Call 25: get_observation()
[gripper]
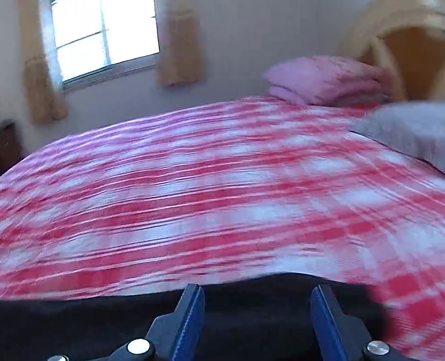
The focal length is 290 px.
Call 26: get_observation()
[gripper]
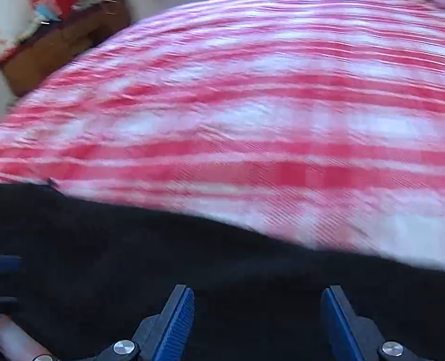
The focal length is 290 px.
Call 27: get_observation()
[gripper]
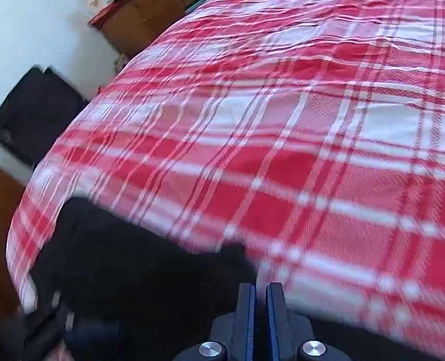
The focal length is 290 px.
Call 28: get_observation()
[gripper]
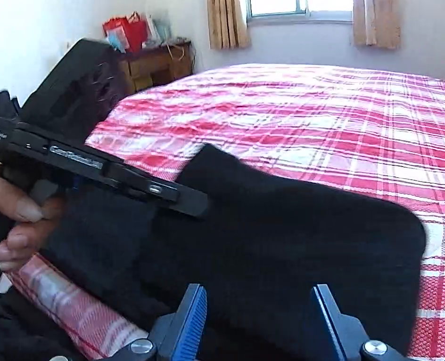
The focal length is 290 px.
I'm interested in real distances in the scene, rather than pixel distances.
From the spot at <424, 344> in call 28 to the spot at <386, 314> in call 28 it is 3.1 cm.
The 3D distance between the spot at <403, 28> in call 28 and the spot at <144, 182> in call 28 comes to 232.0 cm.
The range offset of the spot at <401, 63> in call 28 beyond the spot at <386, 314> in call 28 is 163.9 cm.
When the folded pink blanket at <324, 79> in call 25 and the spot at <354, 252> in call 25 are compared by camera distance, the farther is the folded pink blanket at <324, 79> in call 25.
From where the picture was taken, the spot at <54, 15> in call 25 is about 204.2 cm away.
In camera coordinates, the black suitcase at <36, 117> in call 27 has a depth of 161.9 cm.
